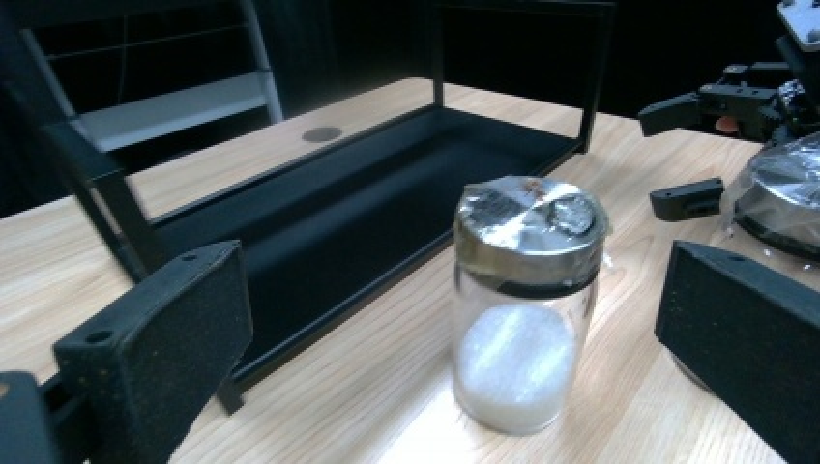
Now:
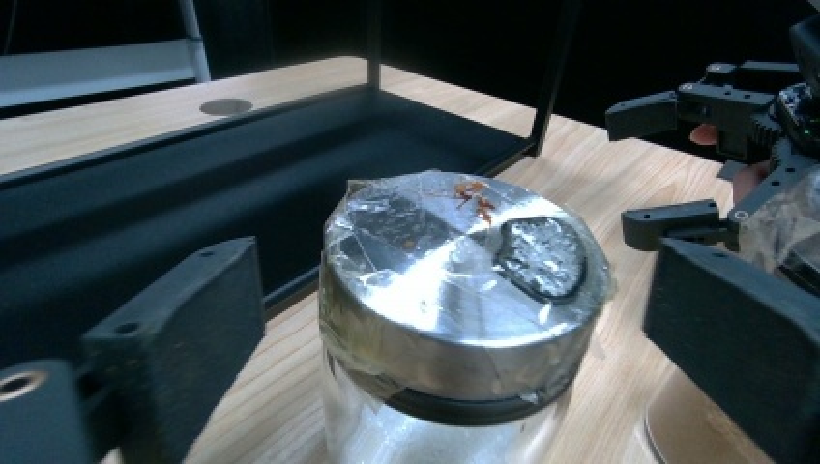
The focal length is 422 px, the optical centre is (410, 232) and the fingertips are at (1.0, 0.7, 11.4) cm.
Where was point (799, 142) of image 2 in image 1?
[791, 127]
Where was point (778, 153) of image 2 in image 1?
[777, 137]
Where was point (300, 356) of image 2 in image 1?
[418, 309]
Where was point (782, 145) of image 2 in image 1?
[780, 131]
